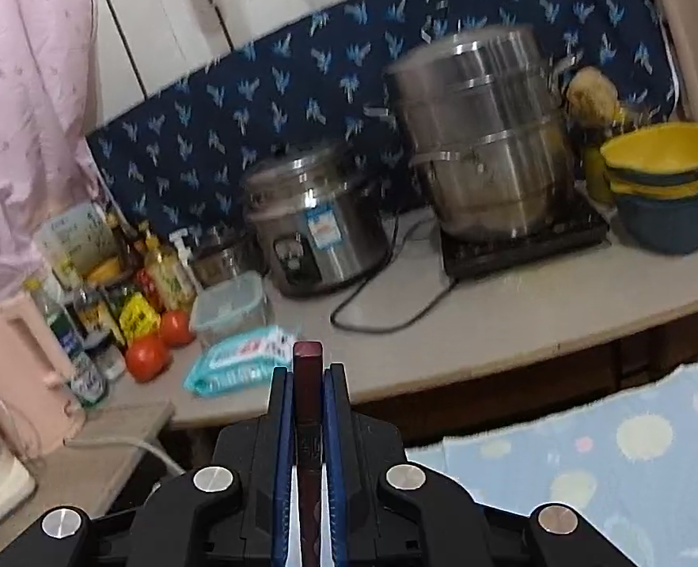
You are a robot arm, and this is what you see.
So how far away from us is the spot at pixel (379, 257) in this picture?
96.2 centimeters
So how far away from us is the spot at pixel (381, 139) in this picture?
108.6 centimeters
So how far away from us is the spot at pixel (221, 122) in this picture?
110.8 centimeters
